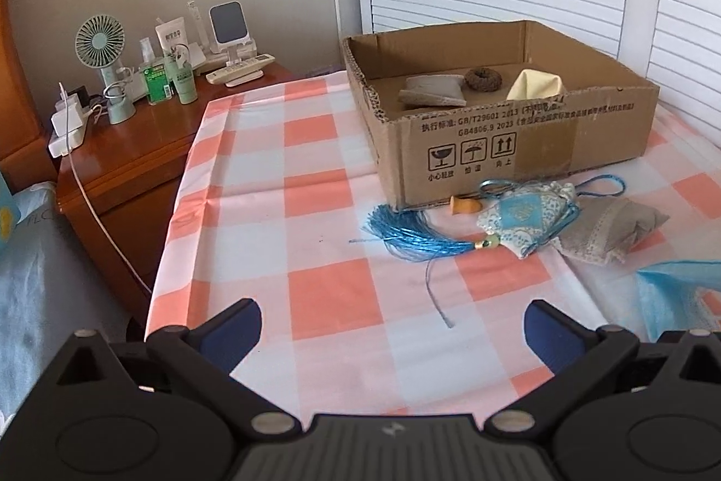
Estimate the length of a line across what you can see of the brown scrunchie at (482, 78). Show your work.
Actual size ≈ 4.3 cm
Edges: (463, 79), (502, 79)
Apparent size = 502 - 463 = 39 px
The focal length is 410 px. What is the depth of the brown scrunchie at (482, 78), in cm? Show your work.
Depth = focal length × actual size / apparent size = 410 × 4.3 / 39 = 45.2 cm
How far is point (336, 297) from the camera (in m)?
0.25
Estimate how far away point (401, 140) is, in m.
0.27
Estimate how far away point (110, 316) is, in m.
0.53
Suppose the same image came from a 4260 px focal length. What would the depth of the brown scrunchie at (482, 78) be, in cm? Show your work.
Depth = focal length × actual size / apparent size = 4260 × 4.3 / 39 = 469.7 cm
